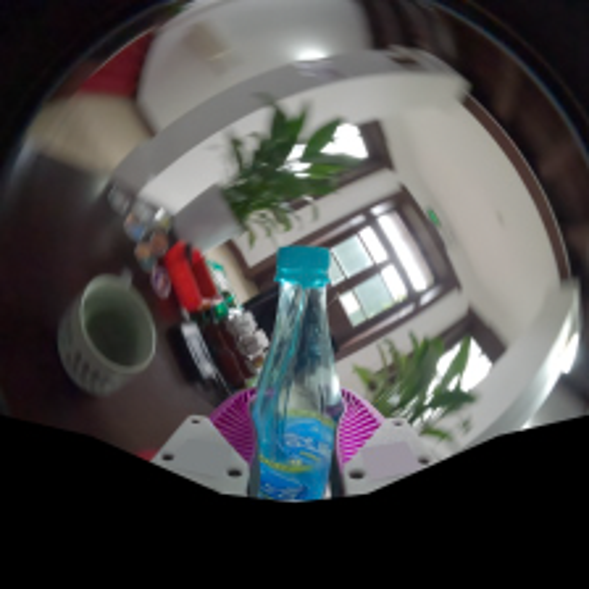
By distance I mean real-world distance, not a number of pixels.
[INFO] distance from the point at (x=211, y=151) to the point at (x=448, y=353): 12.4 ft
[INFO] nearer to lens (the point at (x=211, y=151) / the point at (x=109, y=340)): the point at (x=109, y=340)
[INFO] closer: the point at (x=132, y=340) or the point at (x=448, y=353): the point at (x=132, y=340)
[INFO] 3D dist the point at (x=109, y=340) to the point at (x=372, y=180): 12.7 ft
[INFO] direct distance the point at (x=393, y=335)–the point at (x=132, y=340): 11.6 ft
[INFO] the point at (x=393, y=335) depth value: 10.7 ft
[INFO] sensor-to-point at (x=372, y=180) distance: 10.6 ft
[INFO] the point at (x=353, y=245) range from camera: 12.0 ft
